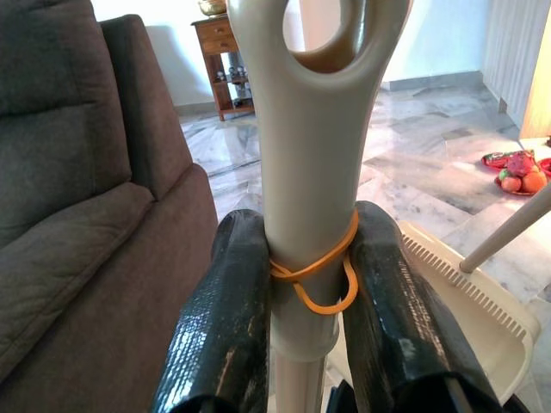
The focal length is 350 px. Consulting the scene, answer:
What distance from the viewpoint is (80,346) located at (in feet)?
1.944

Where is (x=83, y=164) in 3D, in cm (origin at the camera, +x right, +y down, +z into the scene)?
(-44.3, -9.1, 79.3)

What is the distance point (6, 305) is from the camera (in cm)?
51.7

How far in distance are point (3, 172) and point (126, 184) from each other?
0.962 ft

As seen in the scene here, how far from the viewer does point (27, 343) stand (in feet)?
1.668

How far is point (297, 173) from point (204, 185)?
0.979 metres

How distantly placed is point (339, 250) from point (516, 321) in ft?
1.663

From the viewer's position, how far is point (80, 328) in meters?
0.595

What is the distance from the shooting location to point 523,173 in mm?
1350

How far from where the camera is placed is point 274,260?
80 millimetres

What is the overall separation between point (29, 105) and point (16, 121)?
5.6 centimetres

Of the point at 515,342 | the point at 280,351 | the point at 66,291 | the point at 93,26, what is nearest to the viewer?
the point at 280,351

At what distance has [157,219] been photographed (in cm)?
84.0

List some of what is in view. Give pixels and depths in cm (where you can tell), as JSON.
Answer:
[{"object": "grey broom handle", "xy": [310, 172], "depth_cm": 6.6}, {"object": "orange rubber band", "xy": [324, 309]}]

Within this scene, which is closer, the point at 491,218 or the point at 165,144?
the point at 165,144

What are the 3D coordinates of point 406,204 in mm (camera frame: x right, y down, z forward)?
(527, -2, 1455)

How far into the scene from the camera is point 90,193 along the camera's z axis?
2.630 feet

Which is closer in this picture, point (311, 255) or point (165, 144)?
point (311, 255)
